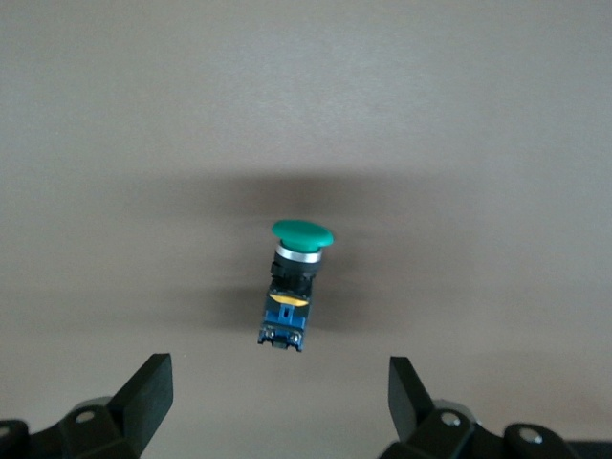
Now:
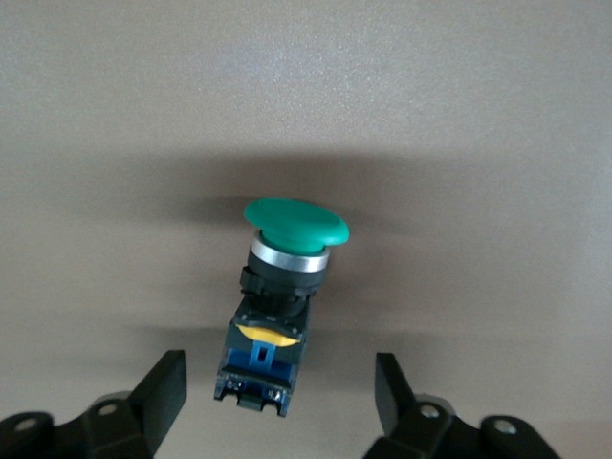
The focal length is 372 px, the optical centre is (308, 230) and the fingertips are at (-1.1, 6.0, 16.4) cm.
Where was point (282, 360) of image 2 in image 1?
[298, 315]
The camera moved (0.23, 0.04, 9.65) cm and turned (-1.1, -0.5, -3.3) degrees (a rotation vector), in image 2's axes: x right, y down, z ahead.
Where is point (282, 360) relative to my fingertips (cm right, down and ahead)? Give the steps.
Same point in image 1: (298, 315)
Lens distortion: small
Without the rotation = (298, 315) rotated by (1.1, 0.5, 3.3) degrees = (297, 307)
Parallax in y = 307 − 360 = -53 px
Pixels from centre = 307 − 230 = 77 px
Depth = (focal length × move down − pixels from centre × move ahead) / parallax = (372 × 0.04 − 77 × 9.65) / (-53) = (14.88 − 743.05) / (-53) = -728.17 / (-53) = 13.7 cm
Right of the camera = (x − centre x) × depth / focal length = (282 − 308) × 13.7 / 372 = -1.0 cm
Down from the camera = (y − centre y) × depth / focal length = (360 − 230) × 13.7 / 372 = 4.8 cm
Offset = (right, down, depth) − fingertips = (-1.0, 4.8, 13.7) − (-1.1, 6.0, 16.4) = (0.1, -1.2, -2.7) cm
Between the fingers? maybe
